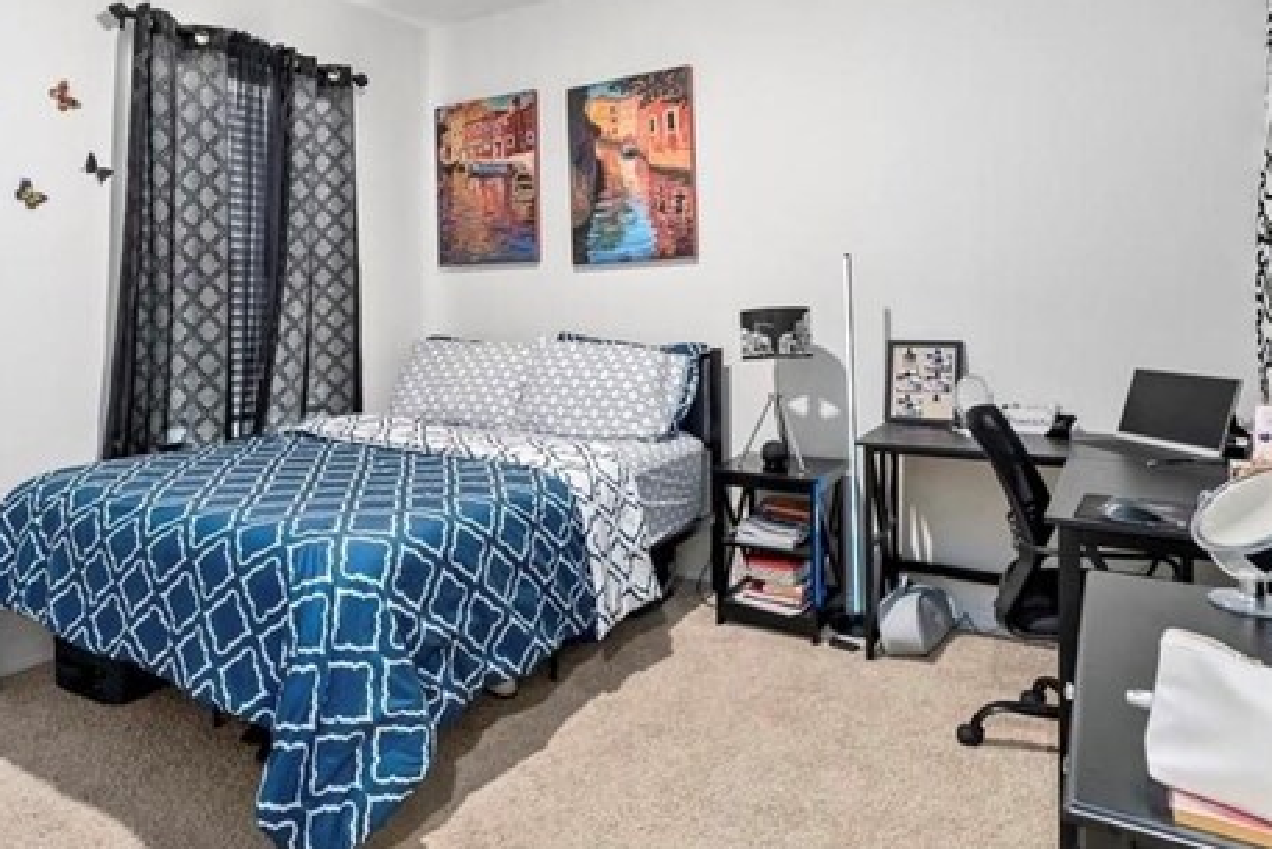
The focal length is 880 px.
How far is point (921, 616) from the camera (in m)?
2.836
